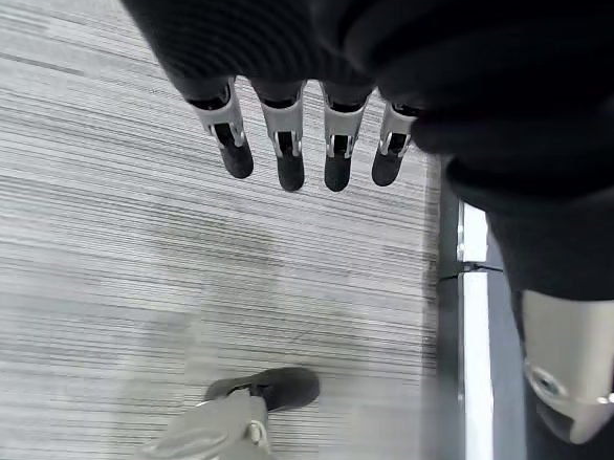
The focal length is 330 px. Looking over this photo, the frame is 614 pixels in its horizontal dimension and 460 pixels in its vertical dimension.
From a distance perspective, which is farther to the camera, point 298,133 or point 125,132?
point 125,132

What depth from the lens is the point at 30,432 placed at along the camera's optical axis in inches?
17.00

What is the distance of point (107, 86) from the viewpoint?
0.541m

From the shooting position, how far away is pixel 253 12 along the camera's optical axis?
0.218 ft

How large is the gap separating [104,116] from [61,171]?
103mm

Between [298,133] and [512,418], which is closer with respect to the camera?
[298,133]

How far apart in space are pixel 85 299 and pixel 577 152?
1.846 feet

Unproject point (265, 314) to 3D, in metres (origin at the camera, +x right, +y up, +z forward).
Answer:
(-0.065, -0.135, 0.520)

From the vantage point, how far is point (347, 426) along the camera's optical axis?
0.509m

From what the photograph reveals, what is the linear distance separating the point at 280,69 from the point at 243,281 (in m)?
0.468

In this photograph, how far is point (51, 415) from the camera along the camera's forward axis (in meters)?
0.440

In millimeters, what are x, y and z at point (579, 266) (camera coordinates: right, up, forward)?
(50, -7, 58)

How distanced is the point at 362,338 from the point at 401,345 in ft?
0.246

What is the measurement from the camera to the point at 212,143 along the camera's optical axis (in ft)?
1.828

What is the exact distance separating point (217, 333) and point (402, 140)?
1.437 ft

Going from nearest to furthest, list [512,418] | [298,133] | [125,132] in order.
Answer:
[298,133] < [512,418] < [125,132]

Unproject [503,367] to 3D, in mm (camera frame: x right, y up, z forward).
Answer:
(296, -207, 470)

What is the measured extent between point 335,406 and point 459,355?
0.691ft

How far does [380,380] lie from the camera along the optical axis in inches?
21.05

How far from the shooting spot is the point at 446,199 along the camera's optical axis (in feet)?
1.984

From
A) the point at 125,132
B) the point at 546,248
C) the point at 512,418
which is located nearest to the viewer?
the point at 546,248

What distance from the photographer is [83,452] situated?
438 mm

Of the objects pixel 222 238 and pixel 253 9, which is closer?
pixel 253 9
